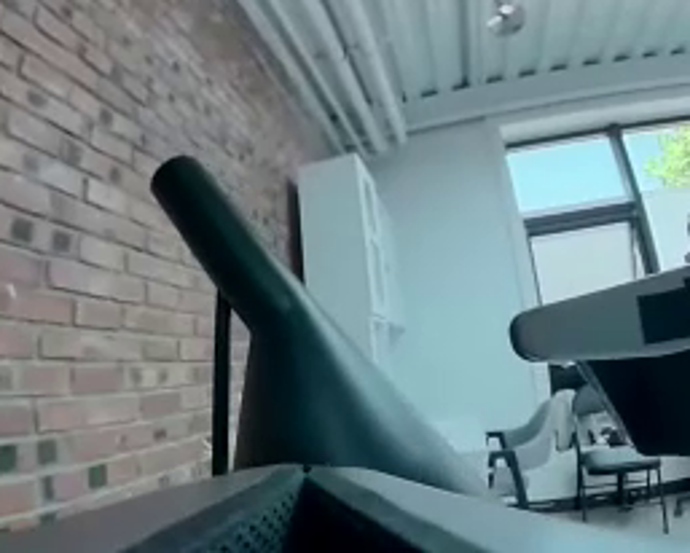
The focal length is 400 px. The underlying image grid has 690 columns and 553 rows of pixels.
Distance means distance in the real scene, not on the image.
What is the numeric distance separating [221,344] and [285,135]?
1714 millimetres

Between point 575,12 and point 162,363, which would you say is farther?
point 575,12

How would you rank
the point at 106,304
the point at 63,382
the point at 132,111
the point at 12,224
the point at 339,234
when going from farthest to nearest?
the point at 339,234 → the point at 132,111 → the point at 106,304 → the point at 63,382 → the point at 12,224

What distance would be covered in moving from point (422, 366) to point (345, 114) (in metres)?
1.66

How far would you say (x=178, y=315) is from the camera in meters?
0.90

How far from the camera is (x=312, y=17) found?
1558 mm

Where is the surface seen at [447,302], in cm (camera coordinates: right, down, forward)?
(67.1, 16.8, 264.4)

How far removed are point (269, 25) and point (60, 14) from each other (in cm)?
125.1

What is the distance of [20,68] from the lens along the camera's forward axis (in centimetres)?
51.7

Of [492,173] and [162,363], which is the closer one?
[162,363]

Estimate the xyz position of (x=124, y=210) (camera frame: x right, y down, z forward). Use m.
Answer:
(-0.458, -0.137, 0.762)

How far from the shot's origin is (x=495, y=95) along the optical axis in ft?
8.98

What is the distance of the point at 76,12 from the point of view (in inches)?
25.15

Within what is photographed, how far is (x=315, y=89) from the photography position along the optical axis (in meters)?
2.24

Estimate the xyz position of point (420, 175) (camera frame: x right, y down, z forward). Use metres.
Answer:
(0.549, -0.724, 2.871)

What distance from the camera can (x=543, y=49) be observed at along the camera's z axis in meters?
2.45

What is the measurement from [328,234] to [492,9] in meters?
1.76

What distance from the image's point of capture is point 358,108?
226.1 centimetres

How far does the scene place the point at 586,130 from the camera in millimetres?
2882

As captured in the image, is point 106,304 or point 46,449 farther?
point 106,304

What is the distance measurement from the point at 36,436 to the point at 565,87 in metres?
3.36

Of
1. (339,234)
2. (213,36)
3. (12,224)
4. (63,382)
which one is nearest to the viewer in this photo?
(12,224)

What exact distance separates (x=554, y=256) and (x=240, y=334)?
2.52 m
